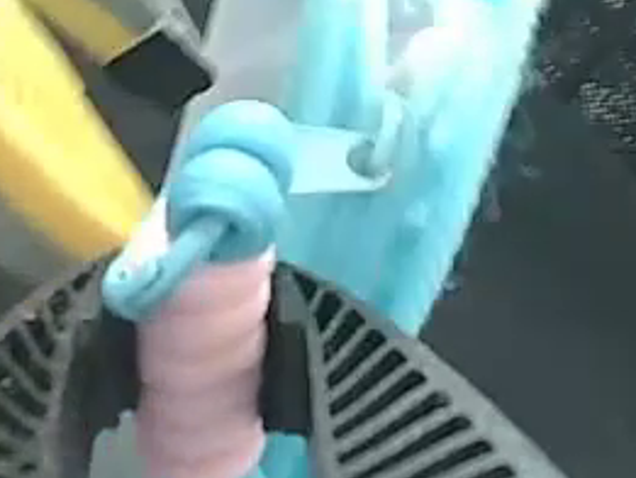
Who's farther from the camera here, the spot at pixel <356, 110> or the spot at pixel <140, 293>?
the spot at pixel <356, 110>

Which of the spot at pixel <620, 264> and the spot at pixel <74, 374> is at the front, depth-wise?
the spot at pixel <74, 374>

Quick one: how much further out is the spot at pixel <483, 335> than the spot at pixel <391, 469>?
33.8 cm

